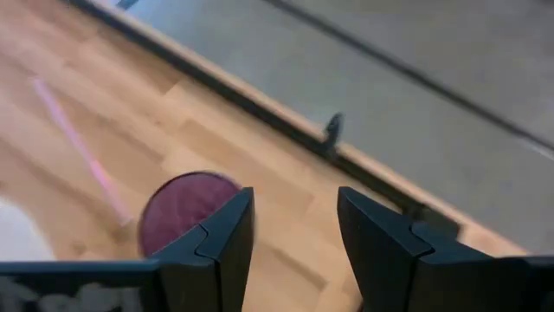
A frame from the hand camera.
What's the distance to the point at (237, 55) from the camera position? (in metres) 1.413 metres
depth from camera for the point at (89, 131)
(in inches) 15.9 inches
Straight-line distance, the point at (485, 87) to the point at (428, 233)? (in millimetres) 1966 millimetres
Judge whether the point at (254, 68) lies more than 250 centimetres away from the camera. no
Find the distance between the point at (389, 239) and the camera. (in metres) 0.069 metres
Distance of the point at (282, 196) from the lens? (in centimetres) 39.4 centimetres
